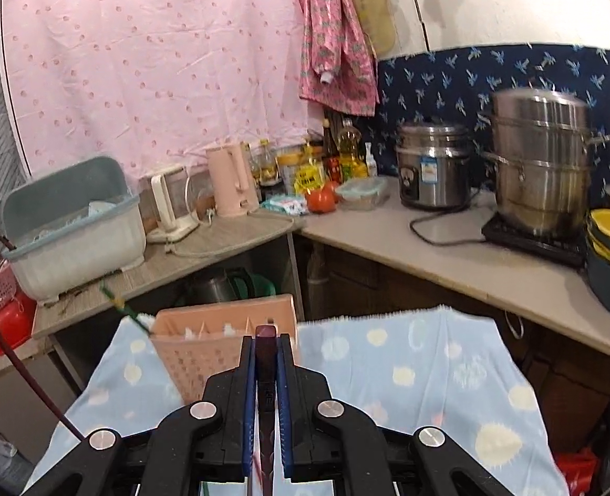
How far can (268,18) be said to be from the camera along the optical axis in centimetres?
111.6

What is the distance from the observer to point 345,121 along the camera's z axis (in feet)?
3.767

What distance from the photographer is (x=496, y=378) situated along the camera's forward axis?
37.0cm

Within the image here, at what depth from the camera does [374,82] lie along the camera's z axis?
117.9 cm

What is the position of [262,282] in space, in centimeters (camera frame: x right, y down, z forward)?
(-14.3, 11.8, 109.1)

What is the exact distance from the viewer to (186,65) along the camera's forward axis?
957 millimetres

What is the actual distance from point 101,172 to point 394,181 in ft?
3.642

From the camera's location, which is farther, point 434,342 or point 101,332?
point 101,332

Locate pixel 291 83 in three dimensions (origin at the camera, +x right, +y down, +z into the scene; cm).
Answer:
(-3.9, -69.7, 126.1)

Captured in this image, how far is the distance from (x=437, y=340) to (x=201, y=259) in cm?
57.8

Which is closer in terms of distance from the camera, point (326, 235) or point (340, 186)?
point (326, 235)

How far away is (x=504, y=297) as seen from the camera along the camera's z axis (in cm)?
52.2

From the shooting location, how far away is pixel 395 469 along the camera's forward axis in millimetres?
63

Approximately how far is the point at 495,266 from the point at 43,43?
138.0cm

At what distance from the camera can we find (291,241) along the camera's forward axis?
1.003 meters

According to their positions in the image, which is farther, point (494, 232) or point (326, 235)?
point (326, 235)

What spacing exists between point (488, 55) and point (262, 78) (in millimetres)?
860
